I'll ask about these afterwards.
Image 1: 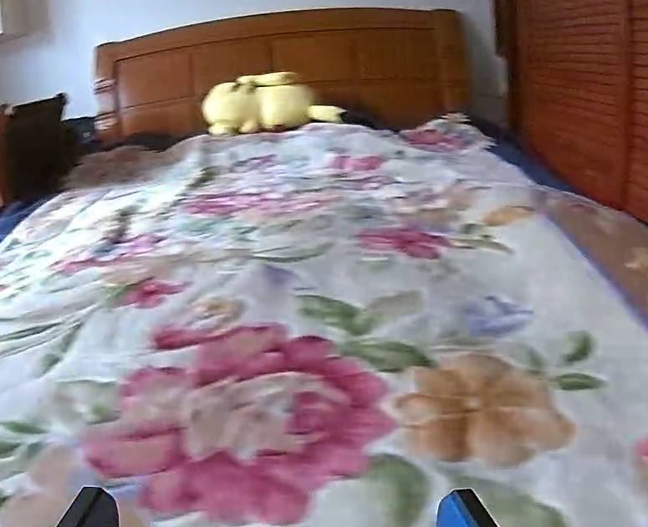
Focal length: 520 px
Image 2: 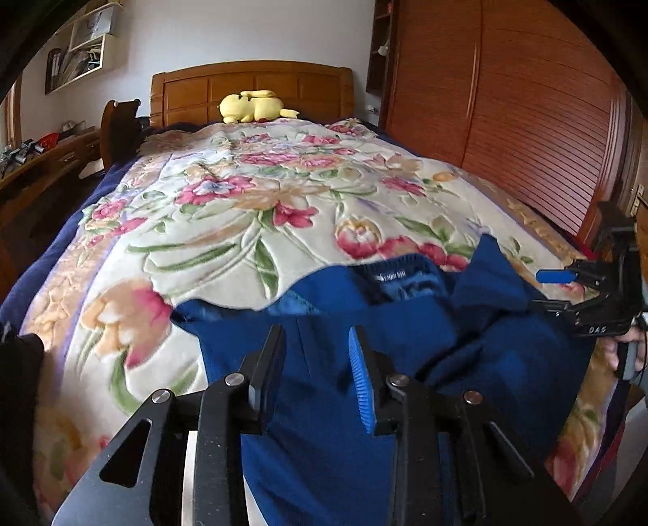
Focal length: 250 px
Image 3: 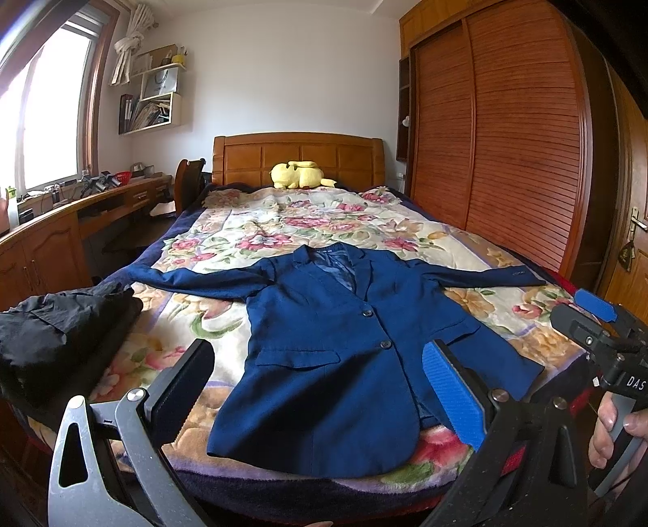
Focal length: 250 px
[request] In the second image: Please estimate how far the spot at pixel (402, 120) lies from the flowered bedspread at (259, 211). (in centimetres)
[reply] 126.5 centimeters
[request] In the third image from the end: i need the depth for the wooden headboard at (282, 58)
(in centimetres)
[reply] 138.3 centimeters
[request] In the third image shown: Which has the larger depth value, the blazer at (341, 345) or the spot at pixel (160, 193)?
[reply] The spot at pixel (160, 193)
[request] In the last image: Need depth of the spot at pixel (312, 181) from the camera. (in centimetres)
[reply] 168.5 centimeters
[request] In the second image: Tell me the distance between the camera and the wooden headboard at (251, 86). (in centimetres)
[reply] 125.3 centimeters
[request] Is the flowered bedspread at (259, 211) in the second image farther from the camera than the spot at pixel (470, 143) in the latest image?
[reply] No
